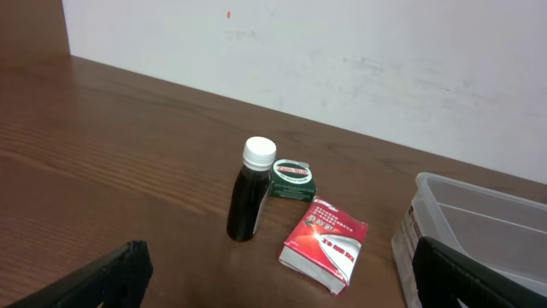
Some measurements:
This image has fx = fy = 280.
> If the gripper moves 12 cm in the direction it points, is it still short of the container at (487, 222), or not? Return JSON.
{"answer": true}
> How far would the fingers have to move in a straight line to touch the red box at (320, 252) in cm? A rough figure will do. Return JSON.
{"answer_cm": 19}
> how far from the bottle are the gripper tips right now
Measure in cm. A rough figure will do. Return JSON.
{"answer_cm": 17}
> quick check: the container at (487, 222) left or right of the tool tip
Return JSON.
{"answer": "right"}
